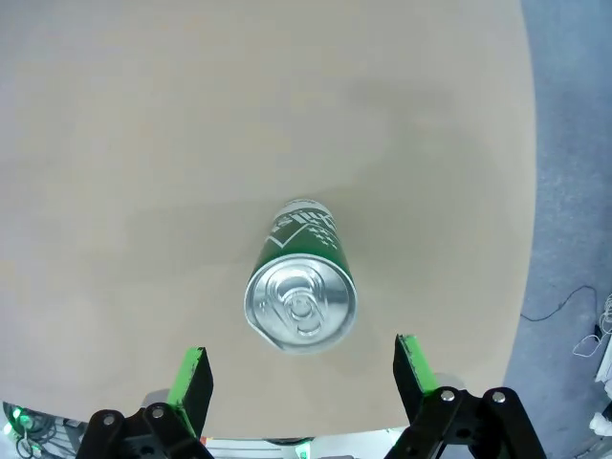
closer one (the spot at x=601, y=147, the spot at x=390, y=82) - the spot at x=390, y=82
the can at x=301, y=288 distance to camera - 0.16 meters
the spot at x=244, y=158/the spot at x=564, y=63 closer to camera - the spot at x=244, y=158
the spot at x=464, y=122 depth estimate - 0.26 meters
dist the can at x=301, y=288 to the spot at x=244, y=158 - 0.15 meters
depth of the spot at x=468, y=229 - 0.29 meters
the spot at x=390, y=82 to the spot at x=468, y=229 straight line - 0.15 meters
